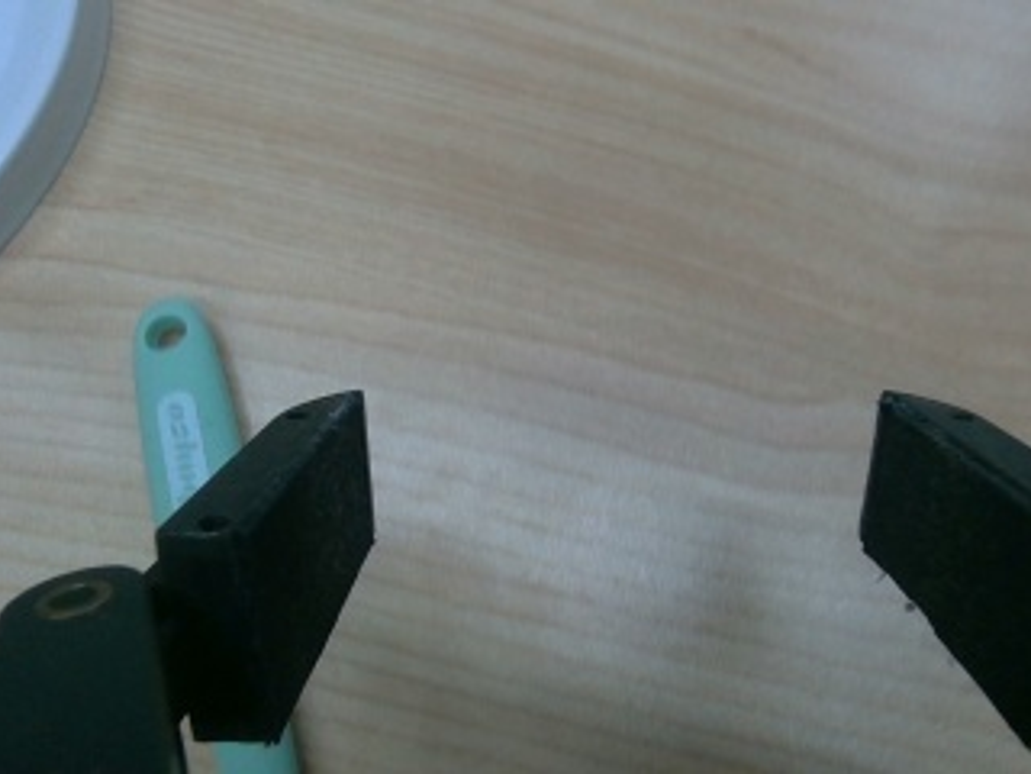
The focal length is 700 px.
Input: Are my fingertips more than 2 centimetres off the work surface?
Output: Yes
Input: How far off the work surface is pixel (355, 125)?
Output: 0.0 centimetres
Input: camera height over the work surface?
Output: 13.7 centimetres
